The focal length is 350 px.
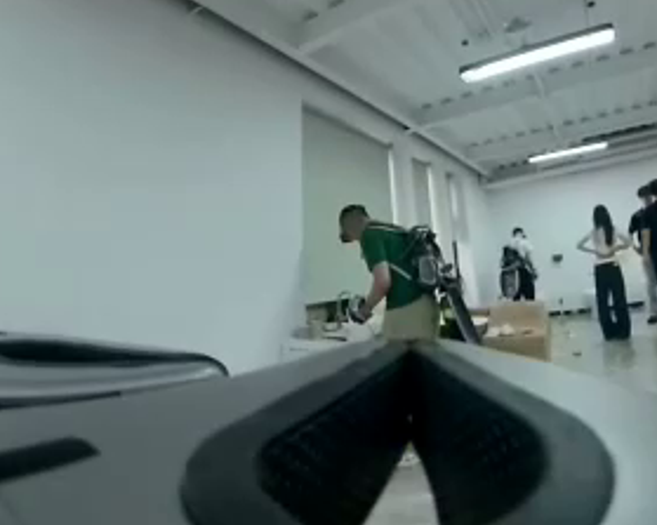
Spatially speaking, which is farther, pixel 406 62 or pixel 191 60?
pixel 406 62

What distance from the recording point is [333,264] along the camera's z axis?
274.8 centimetres

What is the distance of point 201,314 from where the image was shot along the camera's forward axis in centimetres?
188.6

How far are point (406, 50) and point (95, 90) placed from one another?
2.134 metres

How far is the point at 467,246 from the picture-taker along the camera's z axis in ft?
13.982

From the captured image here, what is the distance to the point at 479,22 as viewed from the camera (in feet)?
6.418

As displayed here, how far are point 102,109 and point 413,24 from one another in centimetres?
199.3

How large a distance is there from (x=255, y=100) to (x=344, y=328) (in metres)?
1.545

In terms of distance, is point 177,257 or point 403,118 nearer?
point 177,257

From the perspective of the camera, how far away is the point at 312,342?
2065 millimetres

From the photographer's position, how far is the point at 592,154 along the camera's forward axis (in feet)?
12.424

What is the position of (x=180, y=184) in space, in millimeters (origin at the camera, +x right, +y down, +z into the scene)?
(-769, -365, 1803)

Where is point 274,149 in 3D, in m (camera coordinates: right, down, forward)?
(-0.373, -0.719, 2.284)

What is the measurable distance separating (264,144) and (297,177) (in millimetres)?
341

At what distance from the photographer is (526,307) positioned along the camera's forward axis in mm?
3212

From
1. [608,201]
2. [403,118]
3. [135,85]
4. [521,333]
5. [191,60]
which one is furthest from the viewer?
[608,201]

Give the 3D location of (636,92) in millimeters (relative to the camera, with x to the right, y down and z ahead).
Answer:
(3424, -1744, 2698)

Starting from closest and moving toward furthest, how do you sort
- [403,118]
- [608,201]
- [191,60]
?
[191,60]
[403,118]
[608,201]

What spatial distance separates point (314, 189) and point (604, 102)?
11.480 feet

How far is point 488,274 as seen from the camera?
446.3 cm

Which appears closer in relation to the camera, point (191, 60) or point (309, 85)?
point (191, 60)

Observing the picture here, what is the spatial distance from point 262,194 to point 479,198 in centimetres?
334.9

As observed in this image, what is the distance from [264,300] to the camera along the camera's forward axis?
220.3cm
